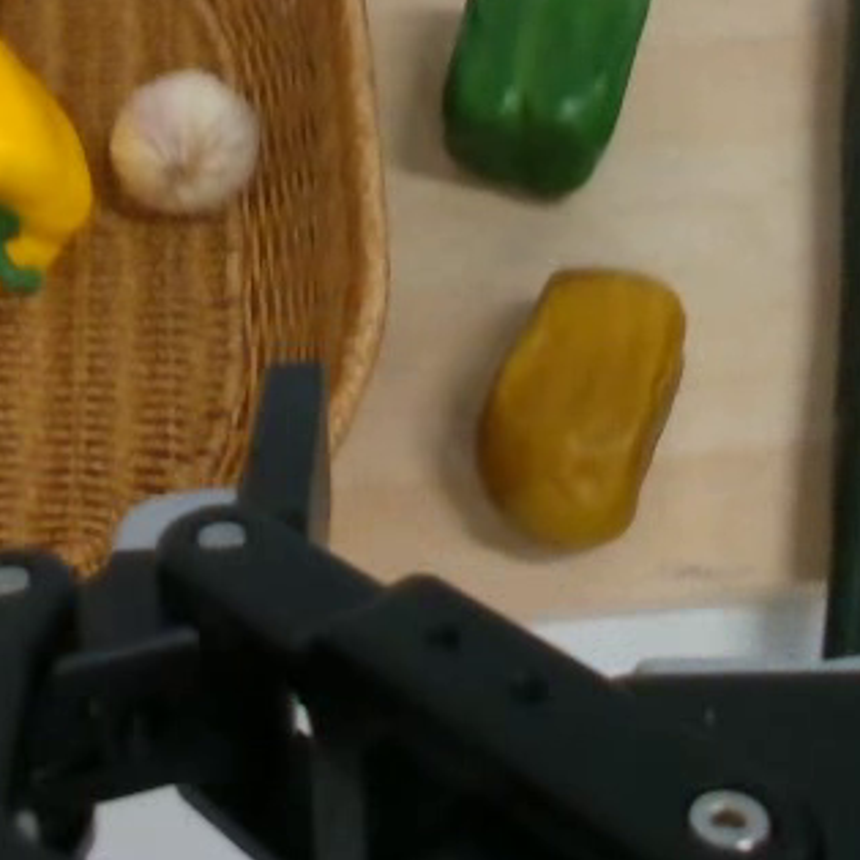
Q: How much distance separates the camera from the green bell pepper? Use centimeters.
A: 55.3 cm
Q: check: width of the garlic bulb < 2 cm? Reply YES or NO.
A: NO
Q: how far away is the garlic bulb from the camera in this shot
Use centimeters.
A: 53.4 cm
Q: If you stretched a string from the garlic bulb seen at (184,146) straight to the green bell pepper seen at (555,17), how long would it be? Use centimeters.
A: 13.1 cm
